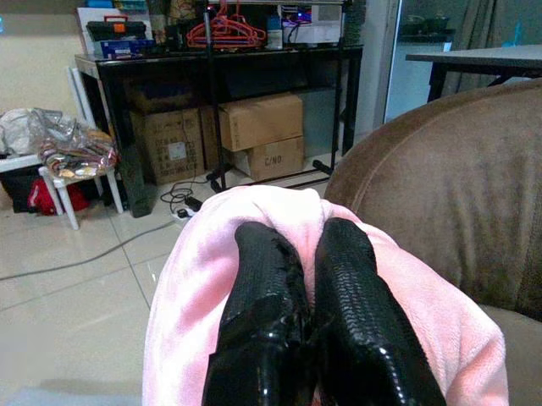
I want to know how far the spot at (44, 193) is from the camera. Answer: Around 1.558 metres.
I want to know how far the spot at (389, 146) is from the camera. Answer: Around 0.524 metres.
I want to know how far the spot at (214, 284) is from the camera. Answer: Around 0.107 metres.
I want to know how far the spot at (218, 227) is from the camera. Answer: Around 0.105 metres.
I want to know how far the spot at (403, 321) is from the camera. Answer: Around 0.061 metres.
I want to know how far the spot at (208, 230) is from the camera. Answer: Around 0.107 metres.
